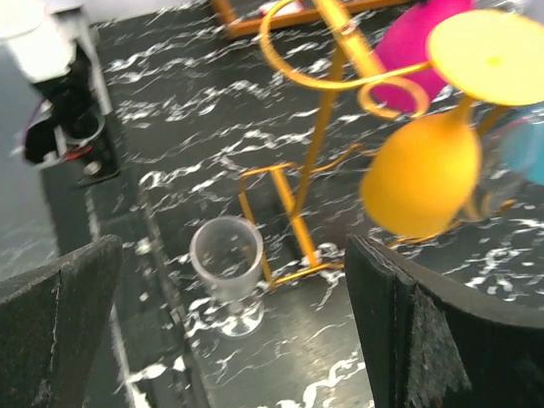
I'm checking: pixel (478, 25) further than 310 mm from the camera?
No.

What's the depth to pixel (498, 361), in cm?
6.4 cm.

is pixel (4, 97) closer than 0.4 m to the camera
No.

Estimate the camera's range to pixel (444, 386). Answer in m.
0.080 m.

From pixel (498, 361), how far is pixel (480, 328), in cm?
0.6 cm.

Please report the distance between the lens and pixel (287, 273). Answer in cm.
50.4 cm.

